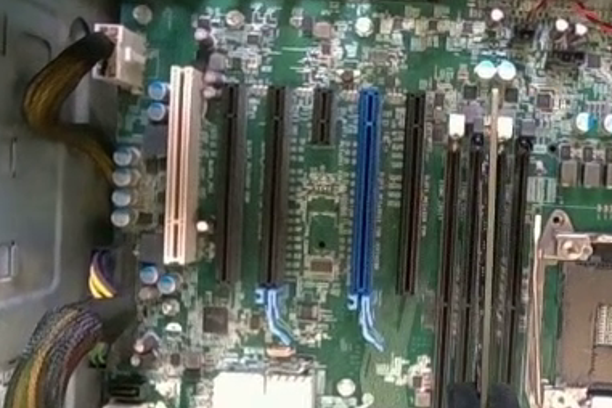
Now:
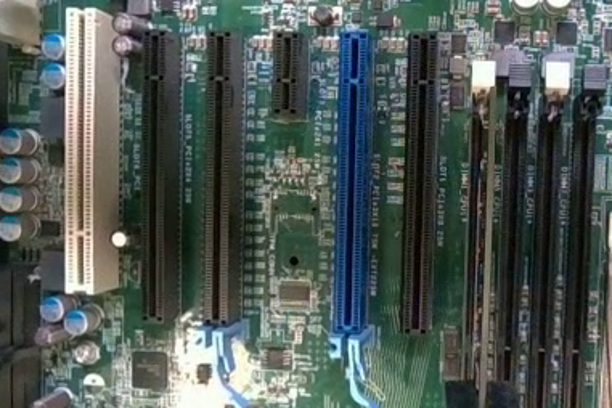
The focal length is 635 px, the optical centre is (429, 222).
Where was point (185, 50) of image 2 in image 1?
[248, 95]
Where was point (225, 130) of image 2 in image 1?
[279, 154]
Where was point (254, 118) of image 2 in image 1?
[296, 144]
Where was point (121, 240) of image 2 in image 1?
[203, 227]
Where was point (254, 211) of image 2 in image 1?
[294, 209]
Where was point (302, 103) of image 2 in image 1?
[332, 136]
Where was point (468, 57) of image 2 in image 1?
[445, 108]
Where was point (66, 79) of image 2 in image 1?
[169, 115]
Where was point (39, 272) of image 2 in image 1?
[139, 249]
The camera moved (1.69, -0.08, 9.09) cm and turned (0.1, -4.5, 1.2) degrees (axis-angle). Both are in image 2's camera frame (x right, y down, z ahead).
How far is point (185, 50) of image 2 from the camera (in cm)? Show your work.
Match in image 1: (248, 95)
Lens distortion: small
Without the rotation = (248, 95) rotated by (-0.1, 4.5, -1.2) degrees = (298, 102)
Disparity in x = 298 - 185 = 113 px
Pixels from centre = 298 - 429 = -131 px
Depth = (focal length * move right - pixels from centre * move ahead) / disparity = (635 * 1.69 - (-131) * 9.09) / 113 = (1073.15 - (-1190.79)) / 113 = 2263.94 / 113 = 20.0 cm
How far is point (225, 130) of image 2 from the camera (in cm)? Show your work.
Match in image 1: (279, 154)
Lens distortion: small
Without the rotation = (279, 154) rotated by (-0.1, 4.5, -1.2) degrees = (329, 159)
Disparity in x = 329 - 225 = 104 px
Pixels from centre = 329 - 429 = -100 px
Depth = (focal length * move right - pixels from centre * move ahead) / disparity = (635 * 1.69 - (-100) * 9.09) / 104 = (1073.15 - (-909)) / 104 = 1982.15 / 104 = 19.1 cm
